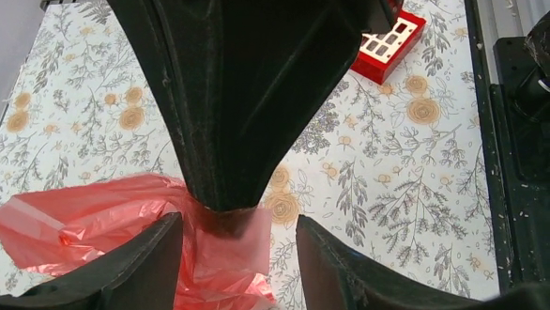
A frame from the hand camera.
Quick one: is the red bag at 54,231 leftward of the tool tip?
Yes.
